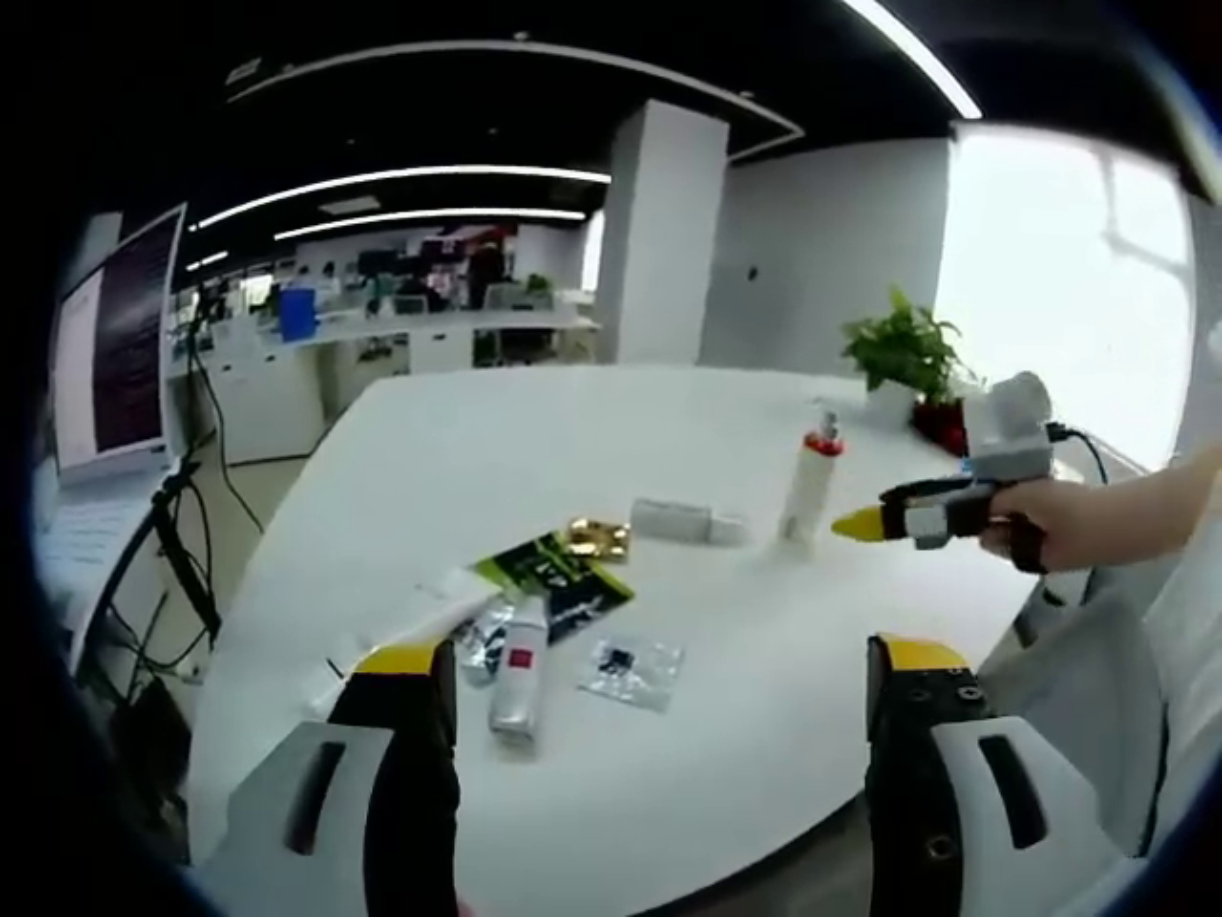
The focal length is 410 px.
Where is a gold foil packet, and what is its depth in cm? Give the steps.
Pixel: (592, 539)
Endpoints: (565, 535), (629, 544)
Span in the image = sqrt((629 - 565)^2 + (544 - 535)^2) = 65 px
Physical span: about 6.6 cm
Distance from the camera = focal length * physical span / span in the image = 410 * 6.6 / 65 = 41.6 cm
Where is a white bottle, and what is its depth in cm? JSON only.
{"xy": [821, 444], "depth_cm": 36.6}
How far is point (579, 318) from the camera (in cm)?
283.8
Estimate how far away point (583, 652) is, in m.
0.275
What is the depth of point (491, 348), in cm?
301.8
